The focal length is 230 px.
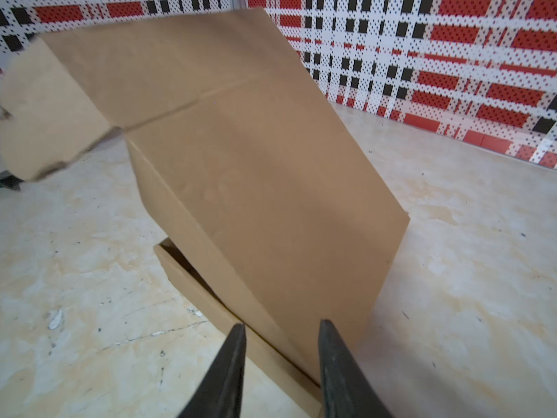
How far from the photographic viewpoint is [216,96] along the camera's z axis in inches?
5.16

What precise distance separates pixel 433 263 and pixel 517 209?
0.493 feet

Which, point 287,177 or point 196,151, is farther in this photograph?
point 287,177

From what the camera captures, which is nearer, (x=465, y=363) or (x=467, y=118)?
(x=465, y=363)

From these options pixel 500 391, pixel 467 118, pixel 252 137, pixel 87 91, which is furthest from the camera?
pixel 467 118

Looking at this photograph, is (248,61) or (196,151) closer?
(196,151)

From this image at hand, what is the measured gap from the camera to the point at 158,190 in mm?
109

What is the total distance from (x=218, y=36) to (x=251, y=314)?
0.157 m

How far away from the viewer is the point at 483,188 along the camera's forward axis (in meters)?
0.305

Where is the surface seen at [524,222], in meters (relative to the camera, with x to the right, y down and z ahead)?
(0.276, 0.014, 0.263)

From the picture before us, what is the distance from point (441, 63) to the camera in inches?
16.29

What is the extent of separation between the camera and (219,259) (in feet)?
0.367

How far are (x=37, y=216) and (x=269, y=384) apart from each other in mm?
329

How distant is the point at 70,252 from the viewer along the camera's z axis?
246 millimetres

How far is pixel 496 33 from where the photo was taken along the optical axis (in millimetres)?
349

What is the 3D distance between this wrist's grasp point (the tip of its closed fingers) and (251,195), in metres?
0.064

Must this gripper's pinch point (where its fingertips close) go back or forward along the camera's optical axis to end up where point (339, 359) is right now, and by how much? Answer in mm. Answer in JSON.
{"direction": "back", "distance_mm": 21}

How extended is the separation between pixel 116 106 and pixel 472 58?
520mm

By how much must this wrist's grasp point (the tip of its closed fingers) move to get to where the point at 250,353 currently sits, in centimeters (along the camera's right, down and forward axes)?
(-1.8, 4.2, 6.4)

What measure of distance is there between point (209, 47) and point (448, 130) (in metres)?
0.488

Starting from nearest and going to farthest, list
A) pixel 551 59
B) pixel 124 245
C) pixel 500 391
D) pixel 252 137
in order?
pixel 252 137
pixel 500 391
pixel 124 245
pixel 551 59

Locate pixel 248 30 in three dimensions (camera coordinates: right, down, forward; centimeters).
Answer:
(-2.1, -11.9, 16.4)

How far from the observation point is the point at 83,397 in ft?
0.524

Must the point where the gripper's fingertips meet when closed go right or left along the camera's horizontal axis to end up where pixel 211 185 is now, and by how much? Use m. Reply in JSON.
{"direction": "left", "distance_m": 0.032}

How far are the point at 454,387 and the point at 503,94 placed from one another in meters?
0.440

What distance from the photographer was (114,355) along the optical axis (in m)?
0.177

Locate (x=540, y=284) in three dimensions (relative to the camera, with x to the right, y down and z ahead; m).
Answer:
(0.234, 0.063, 0.210)
